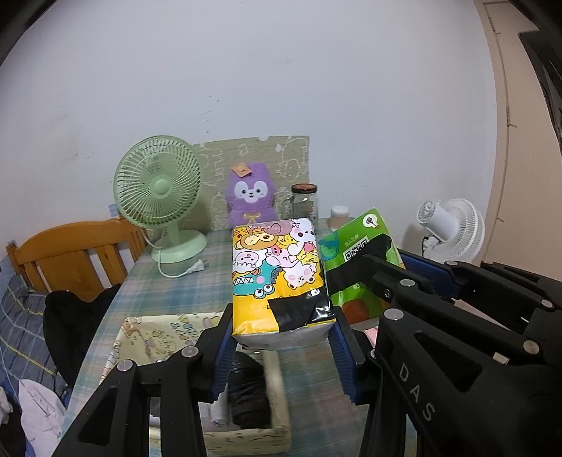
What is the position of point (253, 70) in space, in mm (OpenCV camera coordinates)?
(-81, -464, 543)

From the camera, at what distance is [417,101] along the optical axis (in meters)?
0.643

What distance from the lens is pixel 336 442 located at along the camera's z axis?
0.537 ft

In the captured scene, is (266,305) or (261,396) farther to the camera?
(261,396)

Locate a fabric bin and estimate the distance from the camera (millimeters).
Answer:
(242, 435), 116 millimeters

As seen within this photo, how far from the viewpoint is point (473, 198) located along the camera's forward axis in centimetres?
86.3

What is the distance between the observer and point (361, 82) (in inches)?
23.53

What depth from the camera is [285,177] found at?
694 millimetres

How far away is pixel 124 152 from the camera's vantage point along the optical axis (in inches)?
21.89

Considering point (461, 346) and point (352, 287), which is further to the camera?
point (352, 287)

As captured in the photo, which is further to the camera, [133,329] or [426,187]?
[426,187]

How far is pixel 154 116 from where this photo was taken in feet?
1.768

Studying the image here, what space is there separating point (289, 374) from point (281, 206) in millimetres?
535

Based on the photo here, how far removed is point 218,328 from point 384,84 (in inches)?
33.25

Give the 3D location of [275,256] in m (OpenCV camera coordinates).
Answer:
(-0.003, 0.015, 0.124)

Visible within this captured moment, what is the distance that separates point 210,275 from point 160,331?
249mm

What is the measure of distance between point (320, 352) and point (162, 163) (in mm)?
472

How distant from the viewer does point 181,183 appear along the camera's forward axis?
46.7cm

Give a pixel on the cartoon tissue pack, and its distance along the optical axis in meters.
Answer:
(279, 272), 0.116 meters
